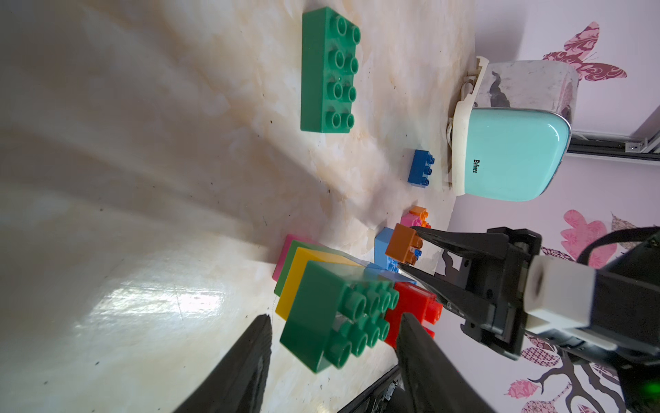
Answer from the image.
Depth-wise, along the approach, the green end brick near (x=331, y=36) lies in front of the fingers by 9.3 centimeters.
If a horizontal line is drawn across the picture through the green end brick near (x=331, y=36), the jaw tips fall below it.
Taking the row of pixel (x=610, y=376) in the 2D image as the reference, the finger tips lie above it.
